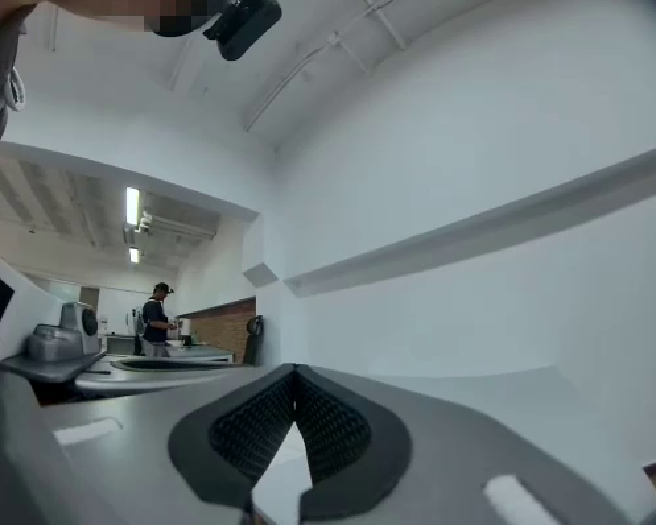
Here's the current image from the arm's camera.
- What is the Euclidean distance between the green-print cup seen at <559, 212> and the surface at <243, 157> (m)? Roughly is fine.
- I can't answer that: there isn't a green-print cup in the photo.
- From where this photo was taken, how far away is the person seen at <157, 311> (m)? Roughly is fine.
- 2.4 m
- How far from the camera would you say the surface at <227, 318> is (m)? Roughly is fine.
- 3.0 m
